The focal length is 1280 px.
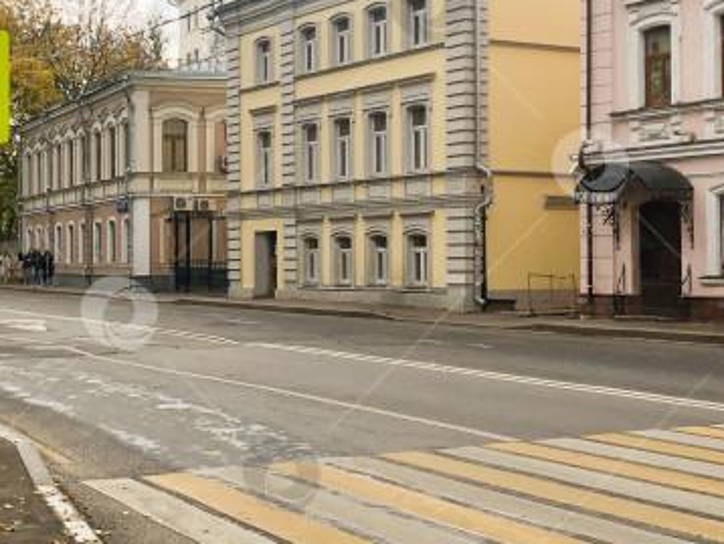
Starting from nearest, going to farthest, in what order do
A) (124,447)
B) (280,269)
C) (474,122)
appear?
(124,447)
(474,122)
(280,269)

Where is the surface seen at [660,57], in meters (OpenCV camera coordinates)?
(6.54, -4.75, 28.85)

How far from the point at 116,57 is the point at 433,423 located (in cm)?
5362

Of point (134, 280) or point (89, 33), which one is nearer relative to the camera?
point (134, 280)

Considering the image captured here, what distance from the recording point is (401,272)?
36583mm

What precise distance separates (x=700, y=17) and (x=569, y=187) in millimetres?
9107

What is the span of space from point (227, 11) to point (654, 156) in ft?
66.8

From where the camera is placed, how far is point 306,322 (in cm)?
3019

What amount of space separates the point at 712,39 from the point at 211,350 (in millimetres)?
13464

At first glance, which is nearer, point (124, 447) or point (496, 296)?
point (124, 447)

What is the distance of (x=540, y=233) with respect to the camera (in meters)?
35.6

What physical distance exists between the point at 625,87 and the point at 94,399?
1886 cm

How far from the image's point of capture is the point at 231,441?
34.9 ft

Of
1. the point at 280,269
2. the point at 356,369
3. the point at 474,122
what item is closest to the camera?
the point at 356,369

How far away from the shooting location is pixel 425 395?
13762 millimetres

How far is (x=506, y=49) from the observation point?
34.9 metres

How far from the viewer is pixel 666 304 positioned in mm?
28659

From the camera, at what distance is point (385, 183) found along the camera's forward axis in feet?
122

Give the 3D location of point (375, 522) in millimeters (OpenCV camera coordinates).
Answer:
(65, 1422, 7472)

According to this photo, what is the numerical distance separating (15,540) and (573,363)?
1253 centimetres

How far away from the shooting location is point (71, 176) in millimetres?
61421

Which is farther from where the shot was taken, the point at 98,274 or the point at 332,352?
the point at 98,274

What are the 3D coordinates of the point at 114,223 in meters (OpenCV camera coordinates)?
(-10.73, -2.09, 54.94)
